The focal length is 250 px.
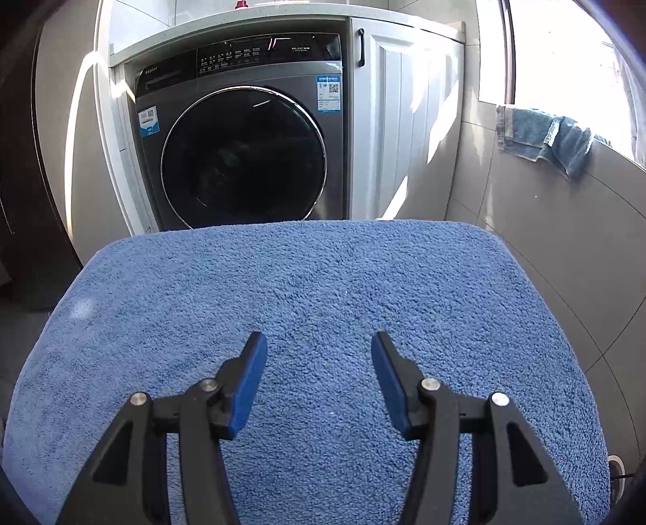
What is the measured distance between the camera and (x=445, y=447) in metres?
0.048

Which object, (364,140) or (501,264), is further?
(364,140)

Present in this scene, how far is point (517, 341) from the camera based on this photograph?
14.9 cm

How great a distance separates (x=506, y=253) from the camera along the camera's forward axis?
0.777 feet

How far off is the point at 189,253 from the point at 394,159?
69.6 cm

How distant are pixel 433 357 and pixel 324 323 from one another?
0.272 feet

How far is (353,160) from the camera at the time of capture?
2.302 feet

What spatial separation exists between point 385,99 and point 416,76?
5.59 inches

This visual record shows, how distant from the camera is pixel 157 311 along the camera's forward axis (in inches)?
7.40

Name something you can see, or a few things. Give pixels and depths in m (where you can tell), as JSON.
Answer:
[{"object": "dark front-loading washing machine", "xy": [242, 153], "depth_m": 0.586}, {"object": "blue towel", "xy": [544, 133]}, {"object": "fluffy blue mat", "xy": [323, 282], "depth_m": 0.215}, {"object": "white cabinet door", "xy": [403, 120], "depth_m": 0.635}]

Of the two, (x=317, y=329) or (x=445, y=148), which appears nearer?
(x=317, y=329)

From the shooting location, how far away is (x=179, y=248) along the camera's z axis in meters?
0.267

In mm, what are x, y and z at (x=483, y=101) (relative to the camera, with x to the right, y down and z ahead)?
(515, -537, 512)

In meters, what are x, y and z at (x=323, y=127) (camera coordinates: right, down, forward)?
(0.009, -0.397, 0.599)

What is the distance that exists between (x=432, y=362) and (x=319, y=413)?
82mm

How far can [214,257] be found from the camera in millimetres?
247

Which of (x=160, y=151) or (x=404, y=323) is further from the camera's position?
(x=160, y=151)

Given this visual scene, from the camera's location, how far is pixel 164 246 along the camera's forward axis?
27.2cm
